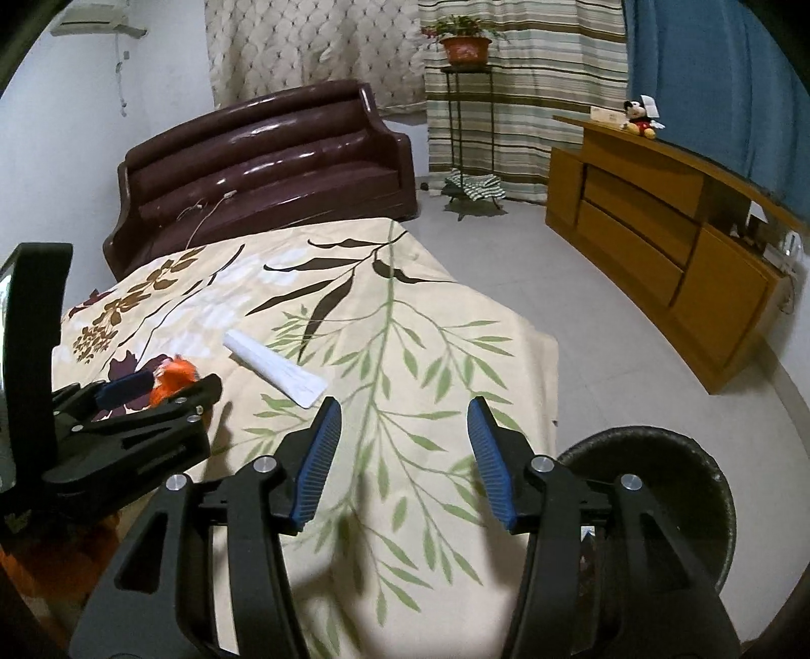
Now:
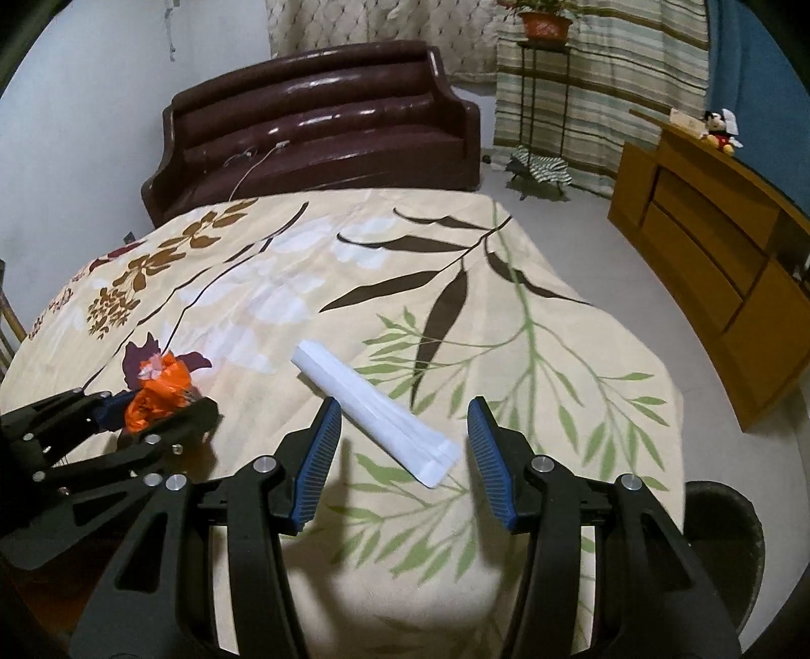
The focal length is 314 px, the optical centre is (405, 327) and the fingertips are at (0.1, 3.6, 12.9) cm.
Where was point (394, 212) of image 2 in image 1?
[308, 242]
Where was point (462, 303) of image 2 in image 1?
[344, 296]
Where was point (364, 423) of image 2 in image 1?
[265, 372]
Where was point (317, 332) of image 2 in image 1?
[242, 327]
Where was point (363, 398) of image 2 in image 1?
[268, 360]
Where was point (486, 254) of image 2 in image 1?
[373, 262]
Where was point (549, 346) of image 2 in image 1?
[403, 313]
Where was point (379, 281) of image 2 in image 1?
[289, 292]
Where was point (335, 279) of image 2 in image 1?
[258, 294]
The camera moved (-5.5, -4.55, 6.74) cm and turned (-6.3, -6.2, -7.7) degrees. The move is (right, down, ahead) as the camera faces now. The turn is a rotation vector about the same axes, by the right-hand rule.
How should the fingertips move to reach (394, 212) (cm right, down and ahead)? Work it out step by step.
Match in image 1: (308, 242)
Lens distortion: too large to triangulate
Depth ≈ 31.3 cm
Right of the camera ≈ -1.2 cm
Down from the camera ≈ -12.0 cm
From the fingertips = (right, down, depth) − fingertips = (-1.2, -12.0, 31.3) − (0.1, 3.6, 12.9) = (-1.3, -15.6, 18.4) cm
Between the fingers? no
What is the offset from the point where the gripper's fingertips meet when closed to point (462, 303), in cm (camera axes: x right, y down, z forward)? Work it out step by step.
Match in image 1: (344, 296)
Lens distortion: small
Corrected for the turn = (344, 296) rotated by (6.3, 6.2, 7.7) degrees = (385, 256)
Shift in x = 385 − 462 = -77 px
Pixels from centre = 385 − 405 = -20 px
Depth = (focal length × move right − pixels from centre × move ahead) ÷ shift = (314 × (-5.5) − (-20) × 6.74) ÷ (-77) = (-1727 − (-134.8)) ÷ (-77) = -1592.2 ÷ (-77) = 20.7 cm
Right of the camera = (x − centre x) × depth ÷ focal length = (462 − 405) × 20.7 ÷ 314 = 3.8 cm
Down from the camera = (y − centre y) × depth ÷ focal length = (303 − 327) × 20.7 ÷ 314 = -1.6 cm
From the fingertips = (right, down, depth) − fingertips = (3.8, -1.6, 20.7) − (0.1, 3.6, 12.9) = (3.7, -5.2, 7.8) cm
Between the fingers? no
